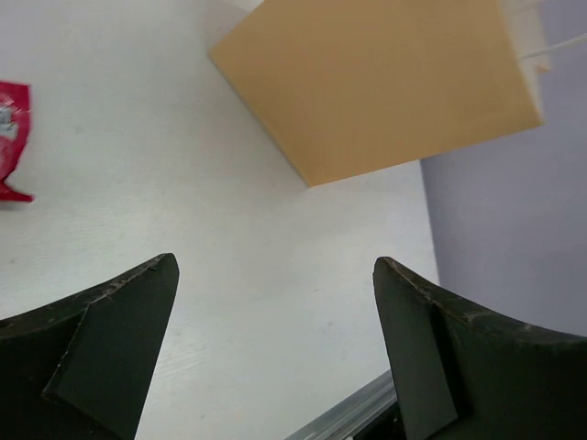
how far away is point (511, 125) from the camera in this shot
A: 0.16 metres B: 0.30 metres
B
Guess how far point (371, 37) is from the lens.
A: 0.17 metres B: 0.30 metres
B
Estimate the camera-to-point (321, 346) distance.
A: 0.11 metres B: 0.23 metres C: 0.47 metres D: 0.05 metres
C
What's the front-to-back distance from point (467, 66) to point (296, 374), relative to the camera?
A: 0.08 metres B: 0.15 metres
B
